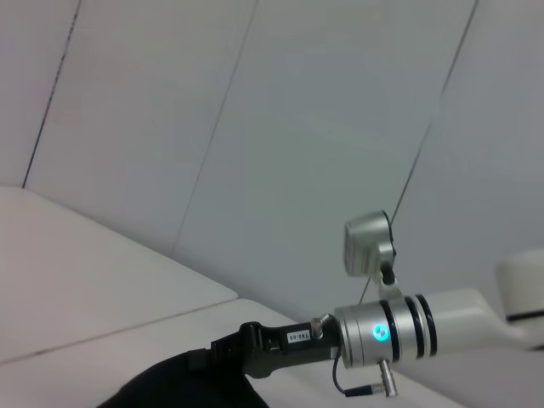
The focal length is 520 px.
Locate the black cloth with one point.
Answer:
(182, 390)

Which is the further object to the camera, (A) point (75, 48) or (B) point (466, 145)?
(A) point (75, 48)

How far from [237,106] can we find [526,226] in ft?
1.694

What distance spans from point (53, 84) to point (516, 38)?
2.806 ft

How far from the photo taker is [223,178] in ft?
3.148

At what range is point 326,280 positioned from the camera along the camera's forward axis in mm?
888

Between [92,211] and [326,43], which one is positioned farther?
[92,211]

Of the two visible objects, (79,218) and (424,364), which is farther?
(79,218)

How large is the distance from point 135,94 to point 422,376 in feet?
2.390

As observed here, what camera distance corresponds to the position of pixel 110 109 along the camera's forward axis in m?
1.039

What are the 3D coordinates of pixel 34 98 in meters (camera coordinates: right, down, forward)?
(-0.461, -0.218, 1.043)

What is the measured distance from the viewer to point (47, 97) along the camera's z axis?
1.064 metres

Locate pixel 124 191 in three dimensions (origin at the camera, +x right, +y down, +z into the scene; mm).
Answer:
(-281, -31, 1034)

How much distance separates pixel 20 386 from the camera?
44.5 cm

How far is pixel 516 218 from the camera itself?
78.2cm

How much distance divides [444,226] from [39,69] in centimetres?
81.4

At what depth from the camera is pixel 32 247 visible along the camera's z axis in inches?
30.78

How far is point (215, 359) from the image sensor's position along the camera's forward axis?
1.444 feet
